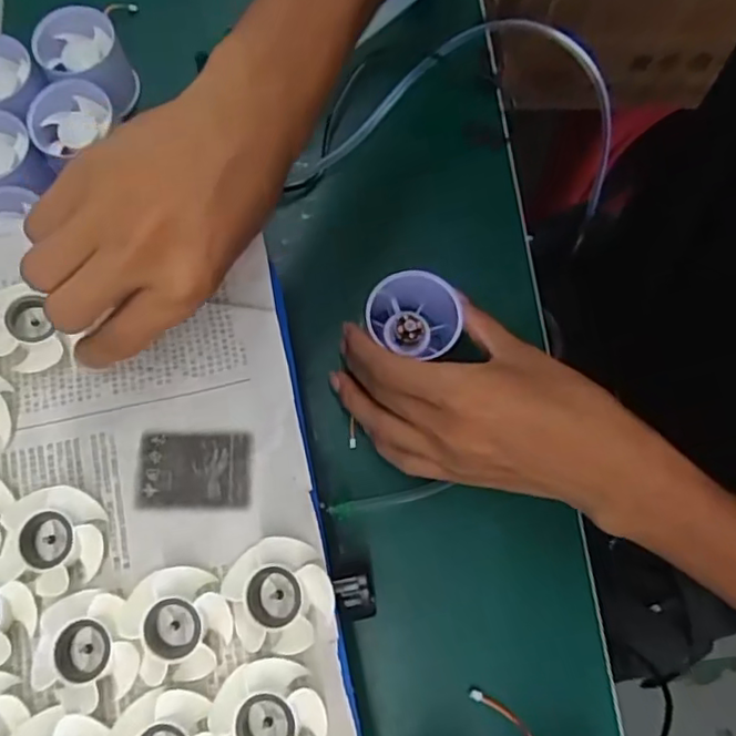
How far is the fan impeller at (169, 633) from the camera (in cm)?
26.9
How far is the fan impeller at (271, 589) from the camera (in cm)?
26.9
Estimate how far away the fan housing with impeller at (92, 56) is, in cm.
43.1
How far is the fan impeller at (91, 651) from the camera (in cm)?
26.8
